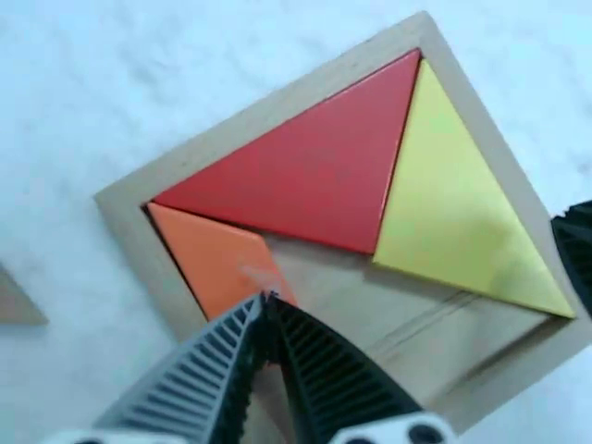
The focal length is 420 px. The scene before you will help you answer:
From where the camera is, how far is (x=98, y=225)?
0.417 ft

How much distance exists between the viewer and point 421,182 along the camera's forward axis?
0.445ft

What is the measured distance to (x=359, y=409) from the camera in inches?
3.24

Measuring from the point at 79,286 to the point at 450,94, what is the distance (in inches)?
5.14

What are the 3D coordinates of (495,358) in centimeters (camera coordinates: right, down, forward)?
(6.7, 4.5, 14.0)

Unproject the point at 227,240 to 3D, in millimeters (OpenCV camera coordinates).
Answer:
(-22, 5, 131)

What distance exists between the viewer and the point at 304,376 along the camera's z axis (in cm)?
9.2

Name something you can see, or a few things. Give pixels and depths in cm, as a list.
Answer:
- yellow triangle [453, 212]: 13.6 cm
- red triangle [306, 175]: 13.3 cm
- square wooden tray [121, 209]: 12.7 cm

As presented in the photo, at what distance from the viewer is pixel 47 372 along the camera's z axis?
0.412ft

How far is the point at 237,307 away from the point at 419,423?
0.183 feet

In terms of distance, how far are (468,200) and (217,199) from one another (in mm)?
81

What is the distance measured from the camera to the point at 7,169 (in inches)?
4.91

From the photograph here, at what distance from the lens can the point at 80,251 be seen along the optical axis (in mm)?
126

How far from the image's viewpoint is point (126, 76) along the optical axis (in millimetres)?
128

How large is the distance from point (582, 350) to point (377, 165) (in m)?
0.09
